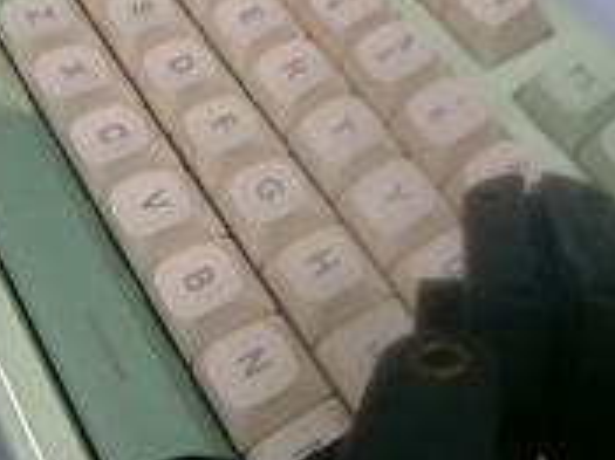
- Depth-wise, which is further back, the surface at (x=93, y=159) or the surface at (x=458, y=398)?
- The surface at (x=93, y=159).
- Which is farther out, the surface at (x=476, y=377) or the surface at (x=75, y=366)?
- The surface at (x=75, y=366).
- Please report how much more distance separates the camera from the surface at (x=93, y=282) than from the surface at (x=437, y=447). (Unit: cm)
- 8.2 centimeters.
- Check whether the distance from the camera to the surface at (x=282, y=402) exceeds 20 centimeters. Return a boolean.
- False
